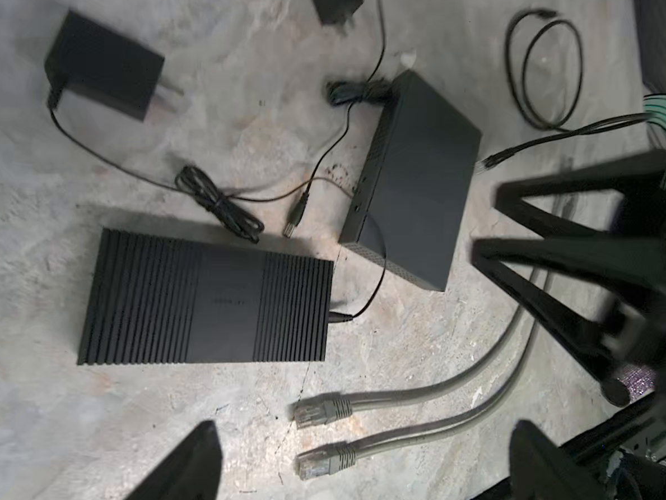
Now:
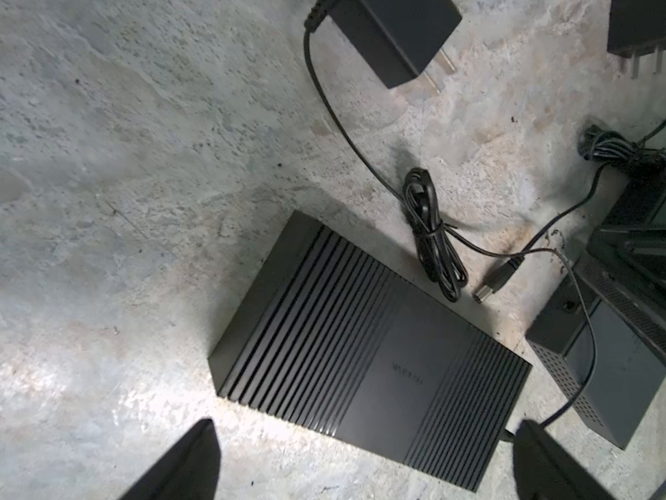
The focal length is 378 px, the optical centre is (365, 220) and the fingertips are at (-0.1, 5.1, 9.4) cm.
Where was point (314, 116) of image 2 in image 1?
[90, 163]
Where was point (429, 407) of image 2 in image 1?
[258, 317]
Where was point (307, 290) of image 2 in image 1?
[126, 279]
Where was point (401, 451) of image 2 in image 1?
[247, 354]
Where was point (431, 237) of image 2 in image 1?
[218, 207]
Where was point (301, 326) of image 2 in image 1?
[131, 304]
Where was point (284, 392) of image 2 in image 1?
[135, 351]
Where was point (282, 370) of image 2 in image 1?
[128, 338]
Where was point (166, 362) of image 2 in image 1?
[44, 369]
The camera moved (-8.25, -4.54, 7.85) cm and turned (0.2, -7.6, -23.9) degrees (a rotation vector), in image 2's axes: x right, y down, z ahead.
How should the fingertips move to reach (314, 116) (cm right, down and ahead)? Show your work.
In image 1: (90, 163)
Lens distortion: small
Corrected for the turn = (90, 163) rotated by (-0.2, 7.6, 23.9) degrees = (201, 80)
Disparity in x = 201 - 314 = -113 px
Pixels from centre = 201 - 365 = -164 px
Depth = (focal length × move right - pixels from centre × move ahead) / disparity = (378 × (-8.25) - (-164) × 7.85) / (-113) = (-3118.5 - (-1287.4)) / (-113) = -1831.1 / (-113) = 16.2 cm
Right of the camera ≈ -2.2 cm
Down from the camera ≈ -4.2 cm
From the fingertips = (right, down, depth) - fingertips = (-2.2, -4.2, 16.2) - (-0.1, 5.1, 9.4) = (-2.1, -9.3, 6.8) cm
Between the fingers? no
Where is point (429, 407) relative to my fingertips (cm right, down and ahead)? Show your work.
In image 1: (258, 317)
Lens distortion: small
Corrected for the turn = (258, 317) rotated by (-0.2, 7.6, 23.9) degrees = (280, 275)
Disparity in x = 280 - 429 = -149 px
Pixels from centre = 280 - 365 = -85 px
Depth = (focal length × move right - pixels from centre × move ahead) / disparity = (378 × (-8.25) - (-85) × 7.85) / (-149) = (-3118.5 - (-667.25)) / (-149) = -2451.25 / (-149) = 16.5 cm
Right of the camera ≈ 2.8 cm
Down from the camera ≈ 7.6 cm
From the fingertips = (right, down, depth) - fingertips = (2.8, 7.6, 16.5) - (-0.1, 5.1, 9.4) = (2.9, 2.5, 7.1) cm
Between the fingers? no
